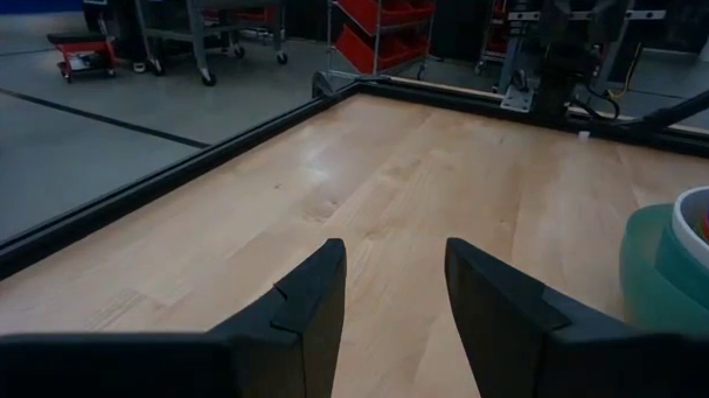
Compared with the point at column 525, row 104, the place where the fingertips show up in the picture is lower.
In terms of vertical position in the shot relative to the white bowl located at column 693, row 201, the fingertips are further down.
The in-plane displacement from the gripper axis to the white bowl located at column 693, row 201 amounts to 8.3 inches right and 1.5 inches down.
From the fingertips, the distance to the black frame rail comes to 12.9 inches.
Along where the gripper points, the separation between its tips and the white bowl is 5.5 inches.
